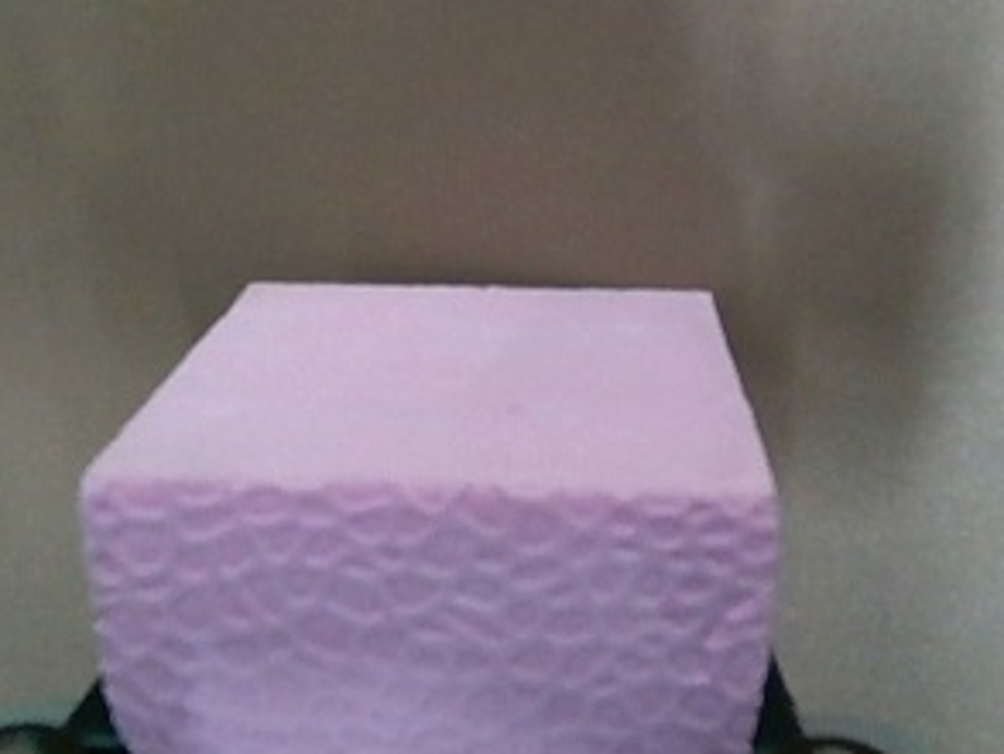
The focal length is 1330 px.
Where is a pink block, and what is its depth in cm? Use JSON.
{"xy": [433, 546], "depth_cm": 11.3}
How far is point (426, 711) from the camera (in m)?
0.119
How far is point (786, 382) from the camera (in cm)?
16.7
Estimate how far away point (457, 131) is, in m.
0.169
